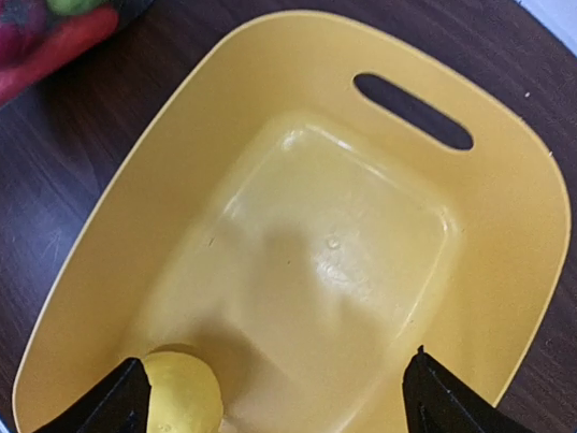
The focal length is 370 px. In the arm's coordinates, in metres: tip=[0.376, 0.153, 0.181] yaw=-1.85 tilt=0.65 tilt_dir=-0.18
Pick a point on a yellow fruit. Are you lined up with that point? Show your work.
Yellow fruit: pixel (182, 398)
Where the gripper would land, going straight down: (293, 312)
Offset right in the image ≈ -0.066 m
Offset up in the image ≈ -0.049 m
Image right, in the arm's axes = (cos(yaw), sin(yaw)) = (cos(-1.85), sin(-1.85)) = (-0.276, -0.961)
Image up, in the arm's axes = (-sin(yaw), cos(yaw)) = (0.961, -0.276)
Move = offset right · image right + offset up · image up = -0.066 · (-0.276, -0.961) + (-0.049) · (0.961, -0.276) = (-0.029, 0.077) m
Target = tip + move = (0.376, 0.153) + (-0.029, 0.077) = (0.347, 0.230) m
Distance to move = √((-0.029)² + 0.077²) = 0.082 m
Lined up (within 0.02 m)? 0.082 ≥ 0.02, so no
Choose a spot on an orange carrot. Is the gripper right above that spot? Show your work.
Orange carrot: pixel (43, 52)
Where the gripper would land, going straight down: (293, 312)
Offset right in the image ≈ -0.186 m
Offset up in the image ≈ 0.191 m
Image right, in the arm's axes = (cos(yaw), sin(yaw)) = (cos(-1.85), sin(-1.85)) = (-0.276, -0.961)
Image up, in the arm's axes = (-sin(yaw), cos(yaw)) = (0.961, -0.276)
Move = offset right · image right + offset up · image up = -0.186 · (-0.276, -0.961) + 0.191 · (0.961, -0.276) = (0.235, 0.126) m
Target = tip + move = (0.376, 0.153) + (0.235, 0.126) = (0.611, 0.279) m
Distance to move = √(0.235² + 0.126²) = 0.267 m
Lined up (within 0.02 m)? 0.267 ≥ 0.02, so no
